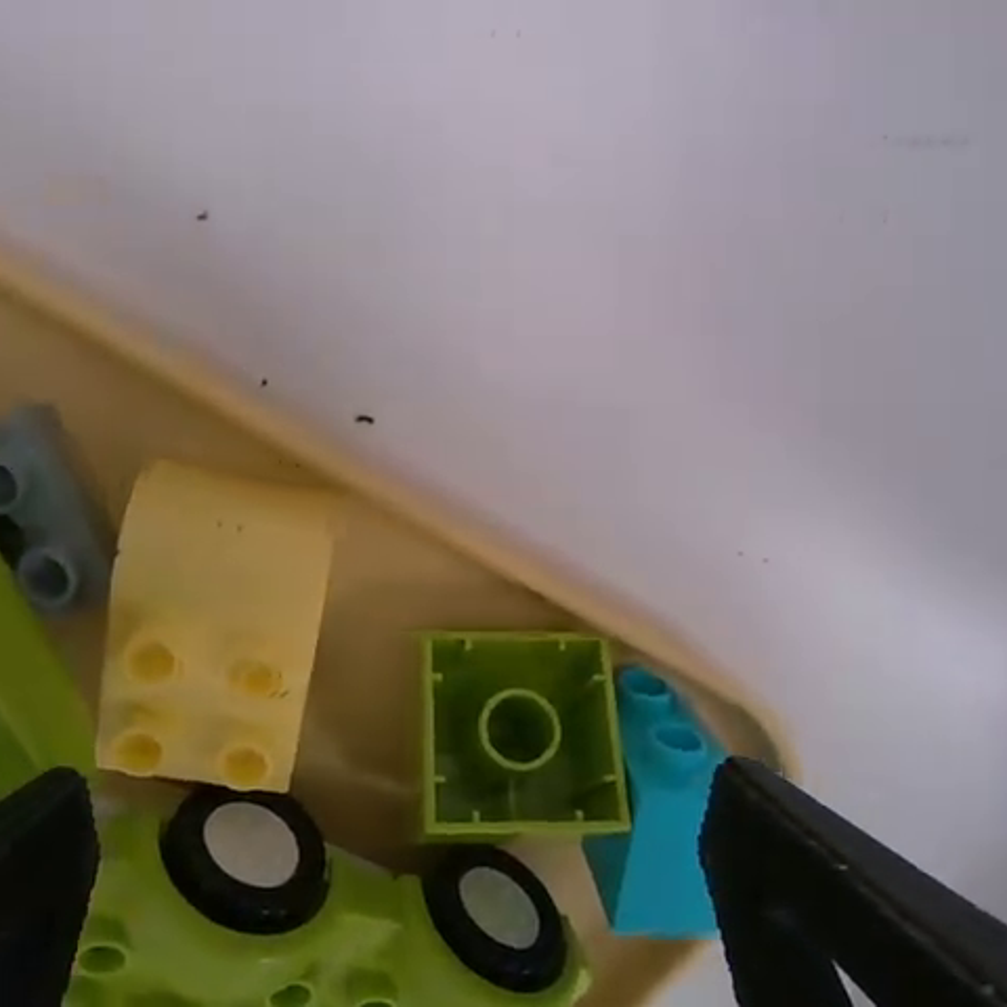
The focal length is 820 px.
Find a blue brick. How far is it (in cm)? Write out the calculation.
Pixel: (670, 808)
Endpoints: (647, 936), (662, 680)
Size in pixels = sqrt((662 - 647)**2 + (936 - 680)**2) = 256 px
True size ~ 4.2 cm
Distance = focal length * true size / size in pixels = 820 * 4.2 / 256 = 13.5 cm
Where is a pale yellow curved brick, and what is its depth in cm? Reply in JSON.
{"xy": [217, 622], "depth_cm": 12.3}
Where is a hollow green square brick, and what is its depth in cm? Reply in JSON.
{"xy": [521, 737], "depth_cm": 13.9}
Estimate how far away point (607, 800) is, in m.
0.129
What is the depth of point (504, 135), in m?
0.123
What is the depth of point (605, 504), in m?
0.145
